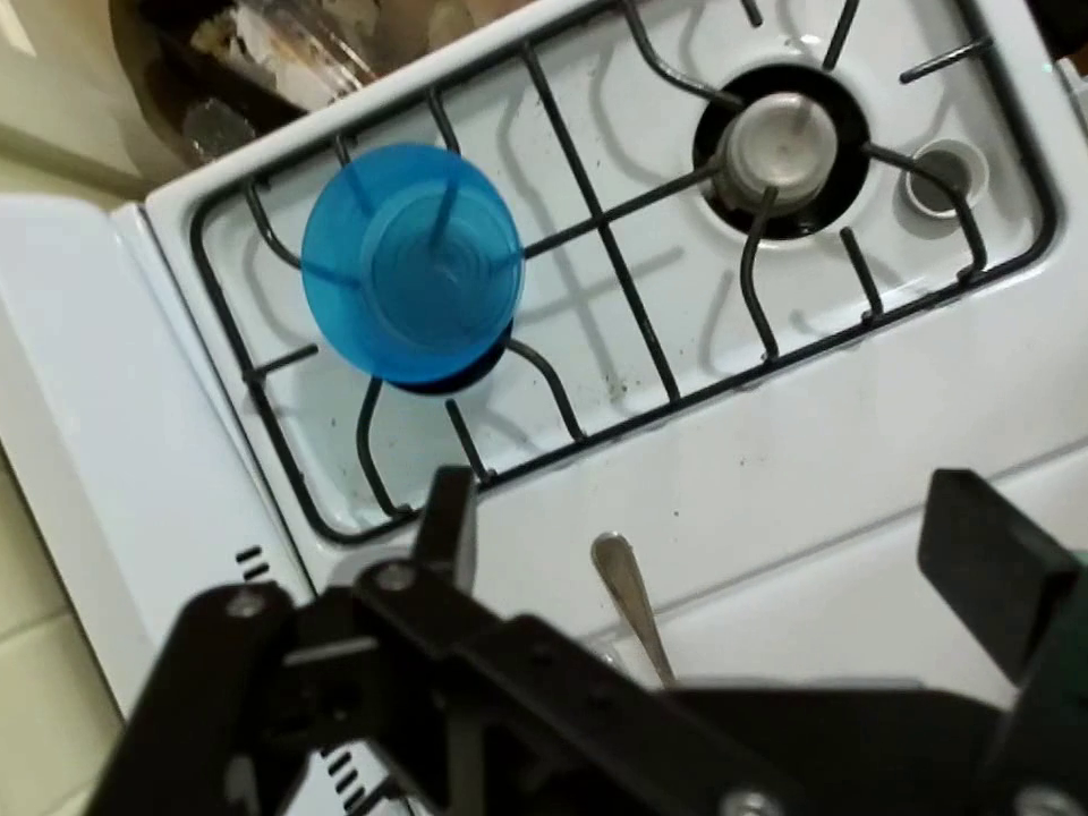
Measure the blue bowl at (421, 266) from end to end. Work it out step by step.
Physical size ≈ 12.9 cm
Endpoints: (343, 167), (479, 361)
Apparent size = √((479 - 343)² + (361 - 167)²) = 237 px
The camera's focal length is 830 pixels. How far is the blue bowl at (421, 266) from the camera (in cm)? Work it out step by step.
Distance from the camera = focal length × physical size / apparent size = 830 × 12.9 / 237 = 45.2 cm
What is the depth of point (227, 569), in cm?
46.1
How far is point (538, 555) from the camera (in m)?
0.494
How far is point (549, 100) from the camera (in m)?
0.490
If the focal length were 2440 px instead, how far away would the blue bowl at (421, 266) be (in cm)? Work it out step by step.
Distance from the camera = focal length × physical size / apparent size = 2440 × 12.9 / 237 = 132.8 cm
